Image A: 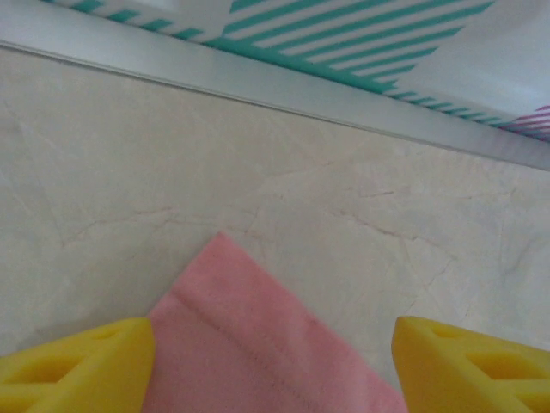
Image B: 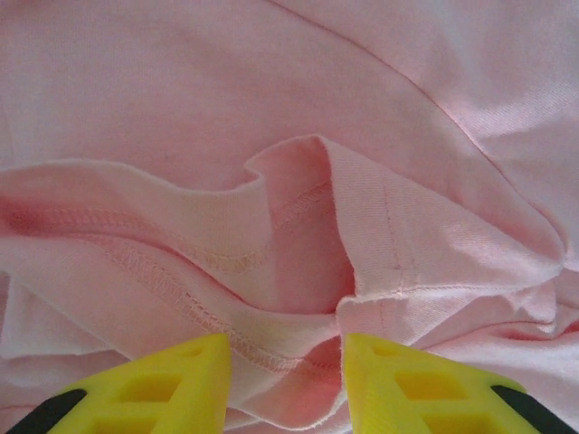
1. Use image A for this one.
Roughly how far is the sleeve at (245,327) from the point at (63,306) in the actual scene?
Around 5.4 cm.
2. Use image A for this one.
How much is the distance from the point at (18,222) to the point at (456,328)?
Around 11.9 cm.
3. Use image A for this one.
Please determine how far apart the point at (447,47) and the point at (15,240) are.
Around 17.2 cm.
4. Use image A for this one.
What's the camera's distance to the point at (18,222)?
Around 9.4 cm.
